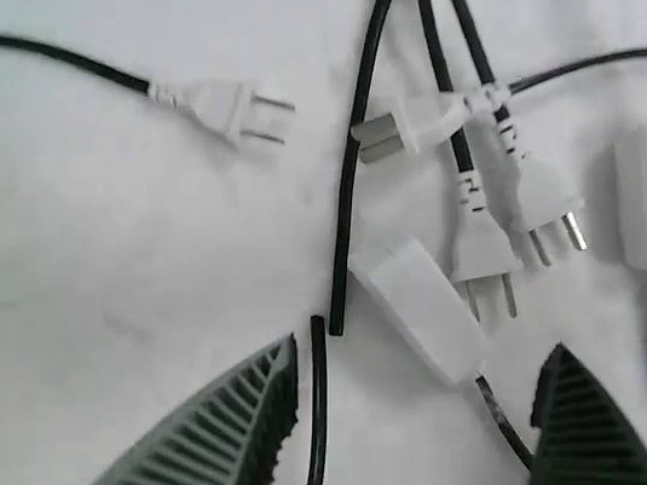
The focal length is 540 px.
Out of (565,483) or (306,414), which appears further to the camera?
(306,414)

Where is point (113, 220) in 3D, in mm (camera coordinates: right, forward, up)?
(-78, 204, 8)

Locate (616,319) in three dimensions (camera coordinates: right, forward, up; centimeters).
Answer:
(10.3, 19.3, -2.7)

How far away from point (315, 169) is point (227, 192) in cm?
3.3

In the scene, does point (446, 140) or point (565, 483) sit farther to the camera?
point (446, 140)

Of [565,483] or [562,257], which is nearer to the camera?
[565,483]

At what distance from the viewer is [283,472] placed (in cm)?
19.5

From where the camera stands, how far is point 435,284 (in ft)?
0.55

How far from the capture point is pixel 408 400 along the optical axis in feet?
0.64

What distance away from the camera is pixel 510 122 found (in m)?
0.19

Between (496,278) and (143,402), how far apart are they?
13.5 centimetres

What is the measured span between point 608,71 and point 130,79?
175 millimetres

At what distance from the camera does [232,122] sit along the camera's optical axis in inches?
7.63

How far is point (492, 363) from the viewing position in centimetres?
19.3

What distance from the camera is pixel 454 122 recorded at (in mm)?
183

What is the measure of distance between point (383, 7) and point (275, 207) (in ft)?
0.27

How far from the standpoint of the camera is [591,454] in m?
0.08

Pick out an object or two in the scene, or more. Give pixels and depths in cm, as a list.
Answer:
- single plug [225,104]: 19.5 cm
